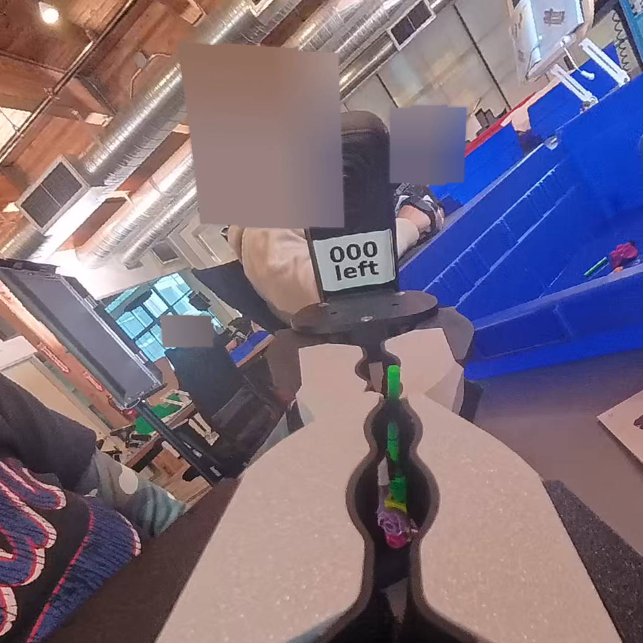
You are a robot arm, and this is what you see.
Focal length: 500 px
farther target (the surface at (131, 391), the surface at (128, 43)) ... surface at (128, 43)
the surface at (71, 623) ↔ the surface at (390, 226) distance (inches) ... 8.7
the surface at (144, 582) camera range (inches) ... 2.9
